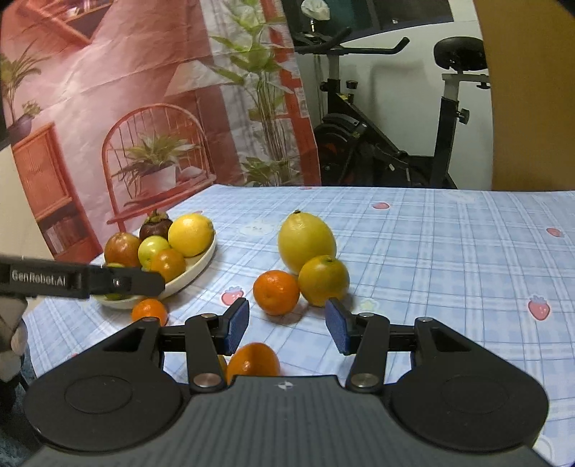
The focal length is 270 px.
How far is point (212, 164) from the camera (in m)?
1.009
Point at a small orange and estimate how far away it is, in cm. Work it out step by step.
Location: (276, 289)
Edge pixels: (253, 292), (299, 292)
Span in the image = 299 − 253 = 46 px
True span ≈ 3.9 cm
Distance from the camera = focal length × true span ÷ span in the image = 270 × 3.9 ÷ 46 = 22.9 cm
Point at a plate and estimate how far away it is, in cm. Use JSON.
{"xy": [196, 265], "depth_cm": 28.9}
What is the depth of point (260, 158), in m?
1.107
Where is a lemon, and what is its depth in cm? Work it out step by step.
Location: (304, 237)
Edge pixels: (279, 250), (328, 227)
Span in the image = √((328 − 279)² + (250 − 227)²) = 54 px
True span ≈ 5.3 cm
Distance from the camera = focal length × true span ÷ span in the image = 270 × 5.3 ÷ 54 = 26.5 cm
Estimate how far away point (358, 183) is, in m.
1.241
